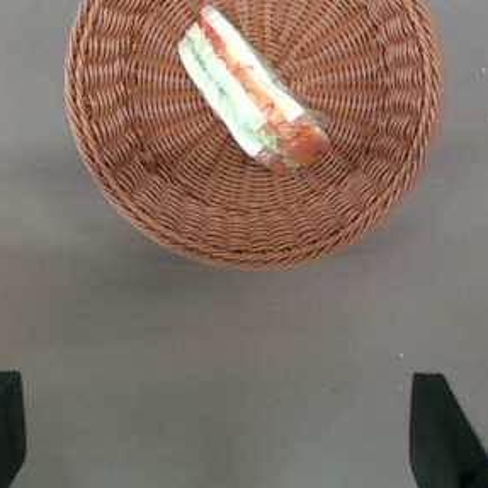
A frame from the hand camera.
When resizing the outline of the sandwich at <252, 92> to match the basket at <131, 182>, would a scale factor above 1 be an error?
No.
To describe the sandwich at <252, 92> compared to the basket at <131, 182> in real life, which word is inaccurate, smaller or bigger?
Bigger.
